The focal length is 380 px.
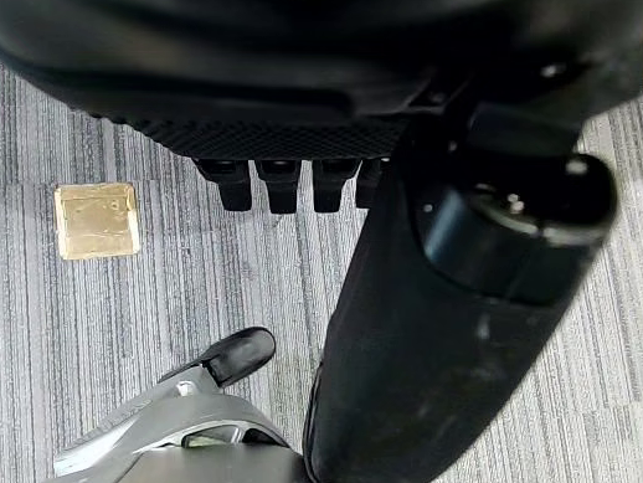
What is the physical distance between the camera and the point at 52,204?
1.914ft

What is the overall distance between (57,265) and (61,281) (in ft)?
0.08

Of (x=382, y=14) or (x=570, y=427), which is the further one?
(x=570, y=427)

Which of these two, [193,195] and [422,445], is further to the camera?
[193,195]

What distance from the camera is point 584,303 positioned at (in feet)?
2.39

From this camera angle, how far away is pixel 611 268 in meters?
0.75

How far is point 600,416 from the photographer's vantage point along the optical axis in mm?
693

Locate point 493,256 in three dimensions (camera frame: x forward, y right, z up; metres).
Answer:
(0.044, 0.020, -0.002)

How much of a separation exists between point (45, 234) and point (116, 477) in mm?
603

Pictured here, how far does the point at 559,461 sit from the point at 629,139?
2.153 ft

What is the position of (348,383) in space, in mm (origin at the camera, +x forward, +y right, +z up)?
(64, 5, -24)

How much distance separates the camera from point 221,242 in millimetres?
622

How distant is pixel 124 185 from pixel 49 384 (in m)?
0.32

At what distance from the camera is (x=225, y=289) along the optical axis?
0.61 meters

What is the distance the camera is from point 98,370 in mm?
556

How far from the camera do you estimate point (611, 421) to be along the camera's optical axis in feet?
2.28

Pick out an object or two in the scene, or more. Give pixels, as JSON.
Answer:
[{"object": "brass floor plate", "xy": [96, 217]}]

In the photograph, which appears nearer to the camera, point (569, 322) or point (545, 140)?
point (545, 140)
